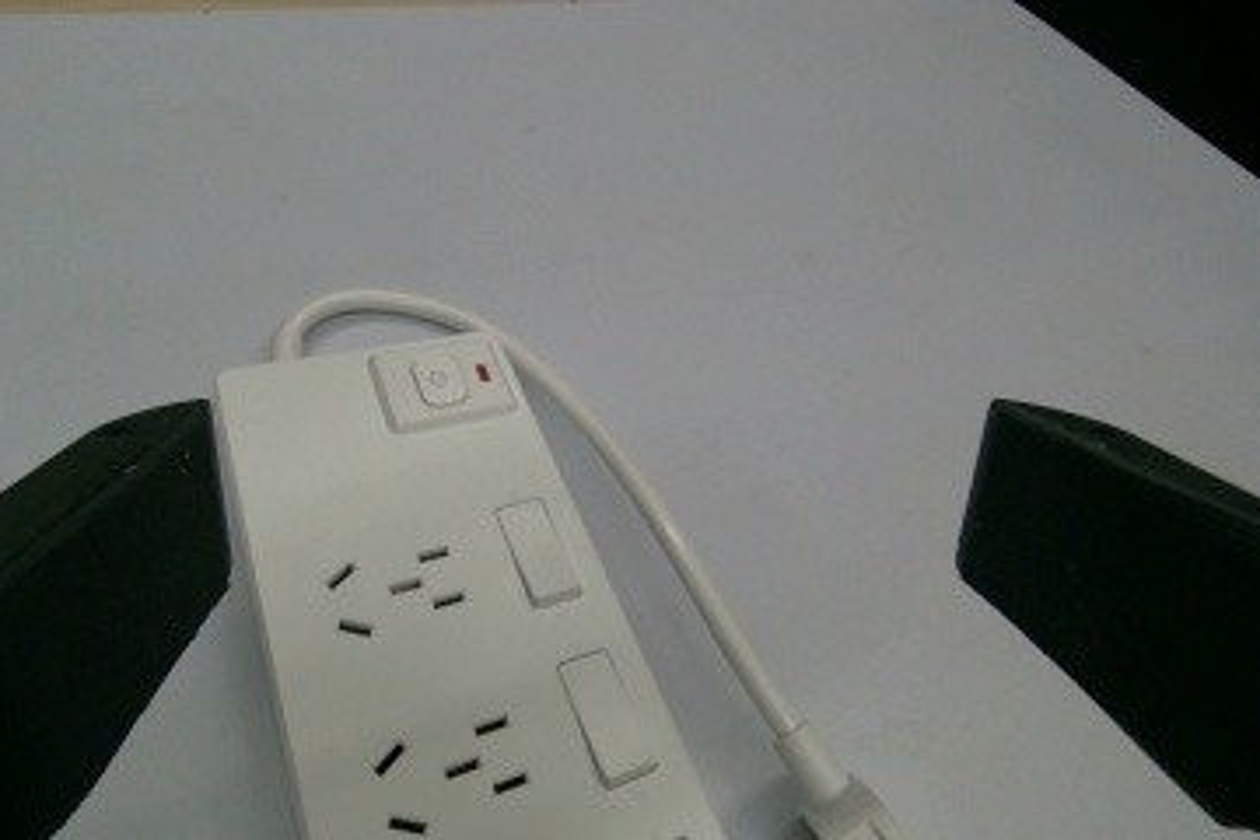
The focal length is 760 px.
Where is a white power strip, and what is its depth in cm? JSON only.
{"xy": [477, 726], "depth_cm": 17.0}
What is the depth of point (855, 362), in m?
0.30
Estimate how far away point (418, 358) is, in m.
0.22
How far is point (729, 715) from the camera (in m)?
0.21
